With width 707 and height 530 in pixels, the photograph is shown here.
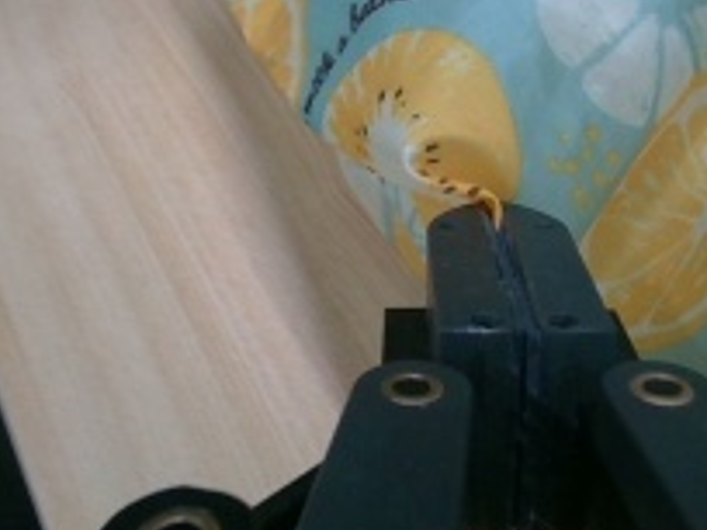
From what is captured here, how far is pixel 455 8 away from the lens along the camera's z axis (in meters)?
0.15

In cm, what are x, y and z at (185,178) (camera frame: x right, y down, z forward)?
(-5.1, -2.7, 23.5)

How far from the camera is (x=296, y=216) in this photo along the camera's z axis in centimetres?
22.3

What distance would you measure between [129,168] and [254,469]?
105 millimetres

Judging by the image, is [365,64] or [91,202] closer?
[365,64]

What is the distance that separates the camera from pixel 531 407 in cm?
8.2

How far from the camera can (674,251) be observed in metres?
0.13

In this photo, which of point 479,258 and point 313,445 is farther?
point 313,445

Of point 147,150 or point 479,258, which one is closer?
point 479,258

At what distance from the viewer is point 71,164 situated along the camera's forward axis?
9.66 inches

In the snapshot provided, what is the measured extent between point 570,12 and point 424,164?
1.72 inches

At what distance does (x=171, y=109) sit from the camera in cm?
25.0

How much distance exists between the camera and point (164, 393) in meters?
0.20

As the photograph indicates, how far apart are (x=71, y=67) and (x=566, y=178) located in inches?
7.59

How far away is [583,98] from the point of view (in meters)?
0.14

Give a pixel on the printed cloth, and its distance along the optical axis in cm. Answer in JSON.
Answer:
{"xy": [663, 84], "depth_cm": 13.9}

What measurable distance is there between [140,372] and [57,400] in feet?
0.07

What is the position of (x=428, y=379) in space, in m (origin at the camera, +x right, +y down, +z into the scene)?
(0.007, 0.011, 0.074)
